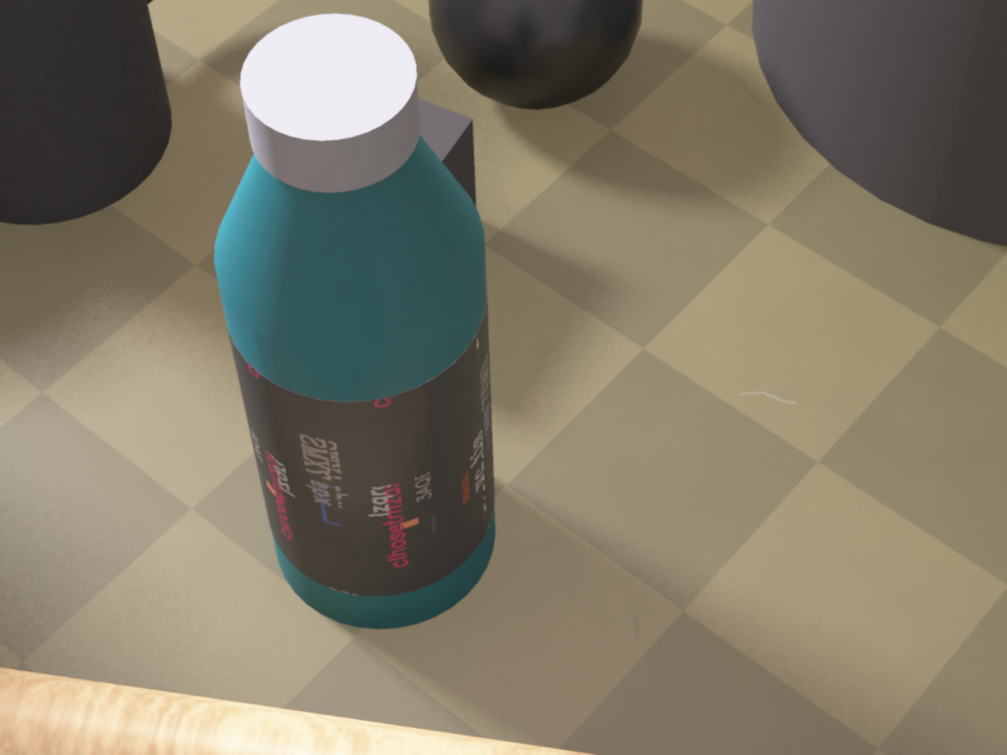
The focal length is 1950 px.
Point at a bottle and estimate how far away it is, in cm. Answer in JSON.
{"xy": [359, 329], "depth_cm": 35.0}
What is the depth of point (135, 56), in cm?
48.9
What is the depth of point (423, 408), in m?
0.373
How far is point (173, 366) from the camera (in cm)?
48.0
